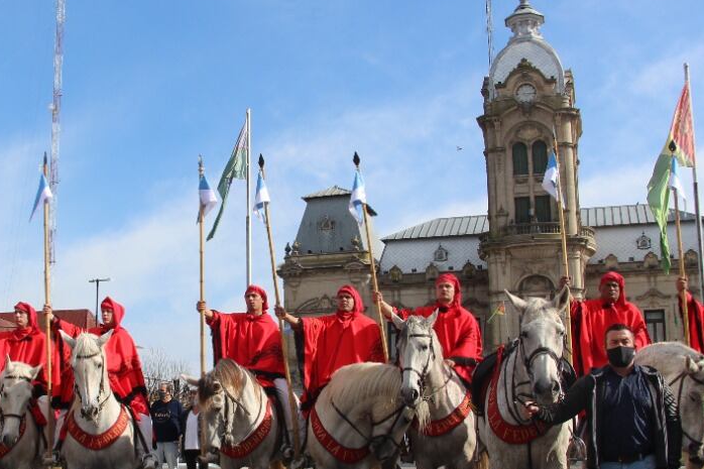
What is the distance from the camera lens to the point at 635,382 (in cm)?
748

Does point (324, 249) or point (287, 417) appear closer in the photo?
point (287, 417)

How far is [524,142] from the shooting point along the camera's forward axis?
6737 cm

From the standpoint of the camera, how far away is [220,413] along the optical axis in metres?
9.55

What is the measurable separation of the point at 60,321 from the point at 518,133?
2280 inches

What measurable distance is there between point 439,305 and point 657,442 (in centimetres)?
434

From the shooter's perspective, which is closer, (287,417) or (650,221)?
(287,417)

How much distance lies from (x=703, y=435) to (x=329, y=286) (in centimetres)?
6080

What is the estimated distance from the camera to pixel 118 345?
11.1 metres

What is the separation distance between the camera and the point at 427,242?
242ft

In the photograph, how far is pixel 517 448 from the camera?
832 cm

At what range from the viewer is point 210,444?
30.7 feet

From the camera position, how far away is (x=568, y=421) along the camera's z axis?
27.4ft

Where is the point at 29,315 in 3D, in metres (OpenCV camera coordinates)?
(-4.30, 1.07, 12.23)

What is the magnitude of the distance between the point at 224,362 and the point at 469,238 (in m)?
63.8

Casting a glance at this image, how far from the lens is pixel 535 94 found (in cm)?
6769

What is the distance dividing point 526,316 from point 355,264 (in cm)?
6131

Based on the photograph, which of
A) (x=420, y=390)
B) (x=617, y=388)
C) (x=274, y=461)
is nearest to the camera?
(x=617, y=388)

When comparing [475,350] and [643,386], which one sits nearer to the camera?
[643,386]

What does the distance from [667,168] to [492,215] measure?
52525mm

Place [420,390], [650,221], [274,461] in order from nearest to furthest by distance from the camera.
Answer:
[420,390] < [274,461] < [650,221]

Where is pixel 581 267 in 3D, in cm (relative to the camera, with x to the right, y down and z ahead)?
(1489, 225, 6389)

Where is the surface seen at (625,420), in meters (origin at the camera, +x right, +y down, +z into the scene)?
(2.04, 1.40, 7.30)
